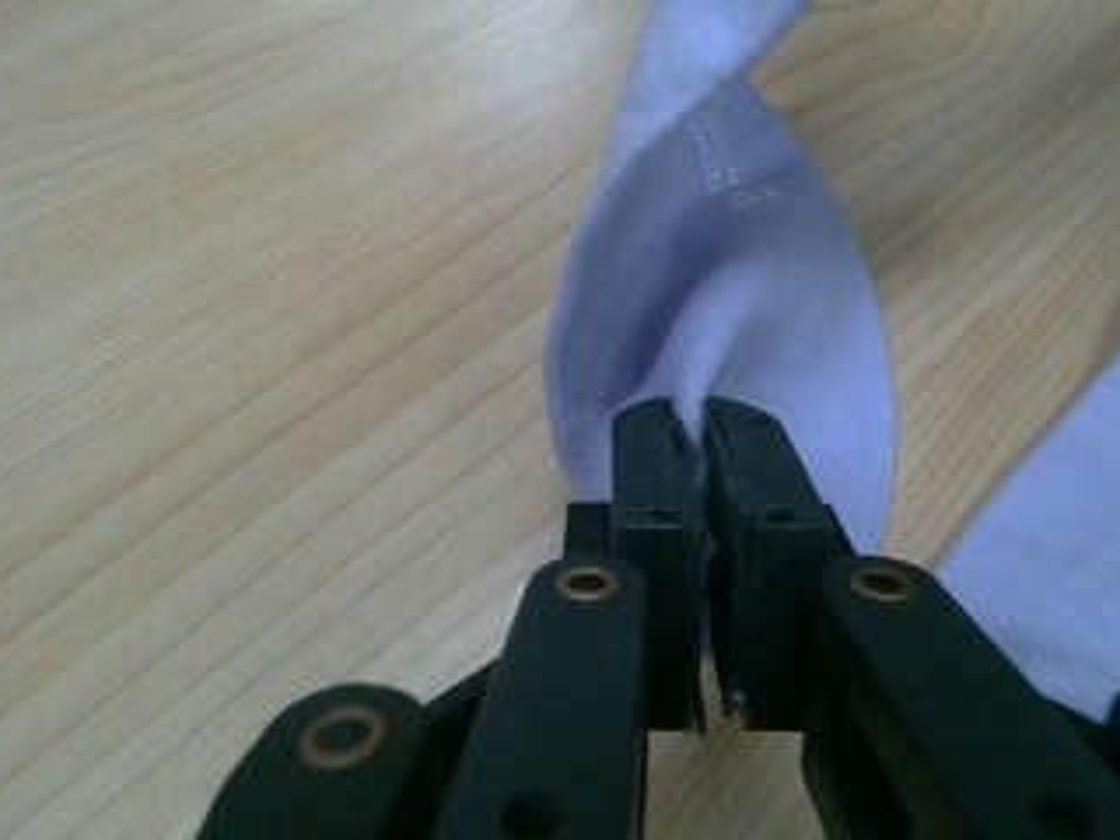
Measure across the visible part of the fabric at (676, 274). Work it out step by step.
Physical span ≈ 5.5 cm
Edges: (565, 274), (866, 274)
Span in the image = 866 - 565 = 301 px
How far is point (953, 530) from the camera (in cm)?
12.5
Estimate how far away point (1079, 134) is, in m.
0.164
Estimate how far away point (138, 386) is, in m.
0.144
